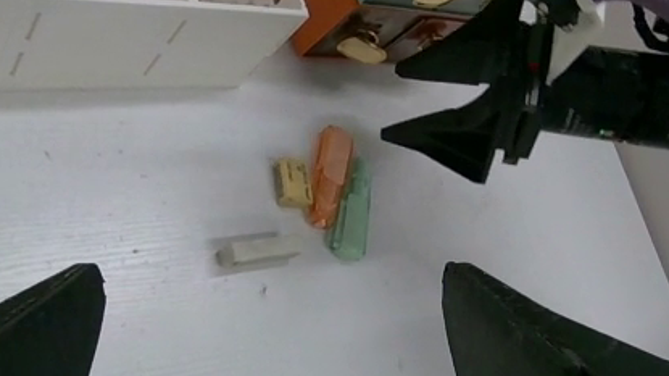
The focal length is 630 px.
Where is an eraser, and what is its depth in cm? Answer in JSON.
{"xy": [292, 183], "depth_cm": 43.6}
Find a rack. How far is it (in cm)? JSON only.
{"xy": [15, 21], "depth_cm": 29.4}
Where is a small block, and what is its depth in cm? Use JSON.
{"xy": [255, 249], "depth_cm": 39.5}
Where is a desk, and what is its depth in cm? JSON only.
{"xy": [15, 183], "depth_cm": 33.8}
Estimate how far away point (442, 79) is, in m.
0.463
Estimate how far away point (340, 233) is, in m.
0.447
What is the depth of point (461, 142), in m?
0.419
